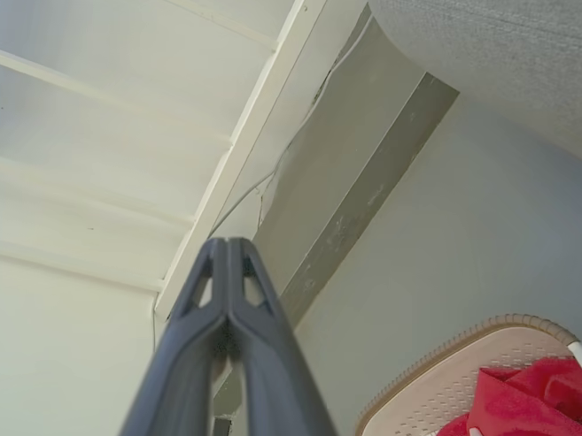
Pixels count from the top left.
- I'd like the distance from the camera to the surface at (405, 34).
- 37.8 cm
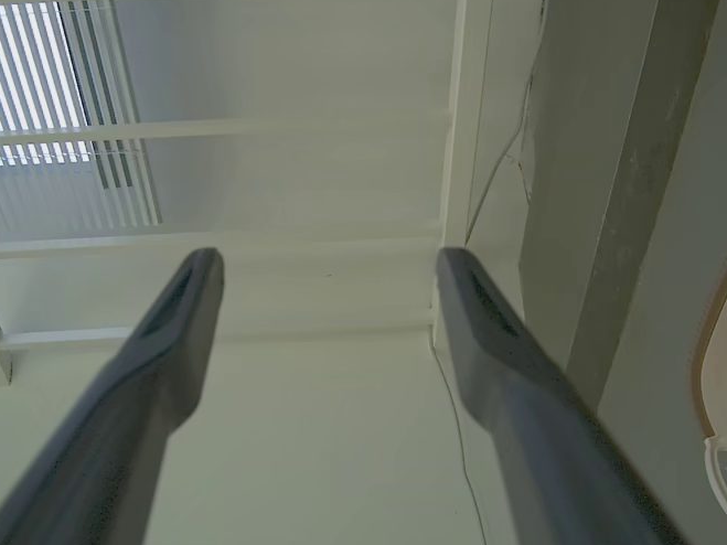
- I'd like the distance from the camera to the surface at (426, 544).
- 99.7 cm
